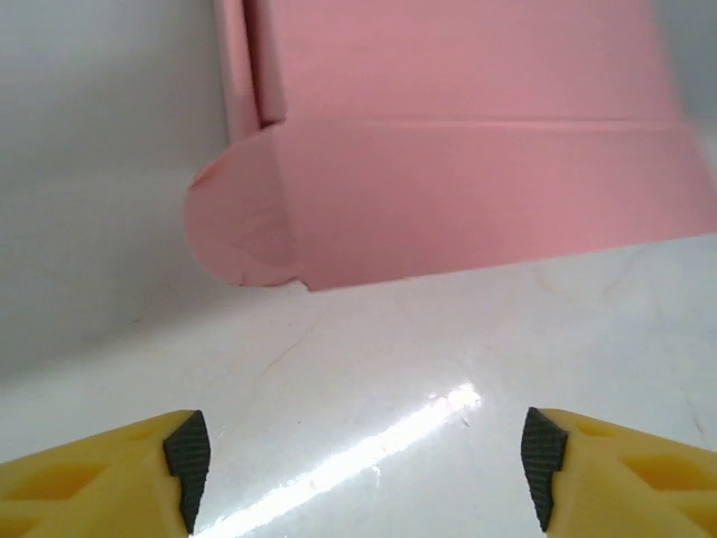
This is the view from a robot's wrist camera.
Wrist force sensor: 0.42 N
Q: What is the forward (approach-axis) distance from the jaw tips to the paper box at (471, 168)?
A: 4.4 cm
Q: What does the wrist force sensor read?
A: 0.42 N
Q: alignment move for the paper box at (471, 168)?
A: Right 2.7 cm and up 4.6 cm
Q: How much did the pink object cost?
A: Can't tell from the photo.
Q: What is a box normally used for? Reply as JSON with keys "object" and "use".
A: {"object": "box", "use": "storing or packaging items"}
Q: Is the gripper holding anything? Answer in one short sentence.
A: No, the gripper's jaws are open and empty.
